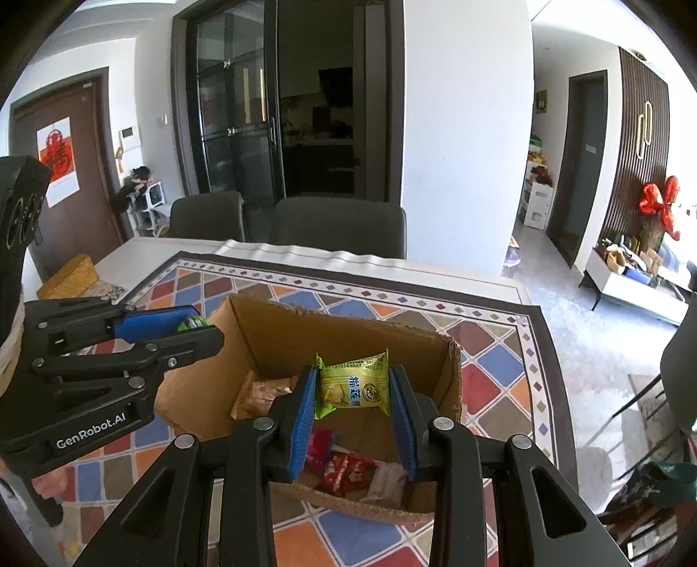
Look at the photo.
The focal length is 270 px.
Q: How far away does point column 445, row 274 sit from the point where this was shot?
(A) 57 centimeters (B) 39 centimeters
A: A
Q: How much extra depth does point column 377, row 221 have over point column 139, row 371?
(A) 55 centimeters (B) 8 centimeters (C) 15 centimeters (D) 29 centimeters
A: A
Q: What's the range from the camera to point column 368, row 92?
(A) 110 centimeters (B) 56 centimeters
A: A
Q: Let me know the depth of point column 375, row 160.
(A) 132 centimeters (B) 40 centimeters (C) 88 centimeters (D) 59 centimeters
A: A
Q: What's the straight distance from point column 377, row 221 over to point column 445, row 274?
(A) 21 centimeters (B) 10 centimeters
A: A
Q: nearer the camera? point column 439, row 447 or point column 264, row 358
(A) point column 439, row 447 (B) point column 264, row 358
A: A
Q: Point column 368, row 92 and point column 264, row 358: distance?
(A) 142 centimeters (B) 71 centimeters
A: A
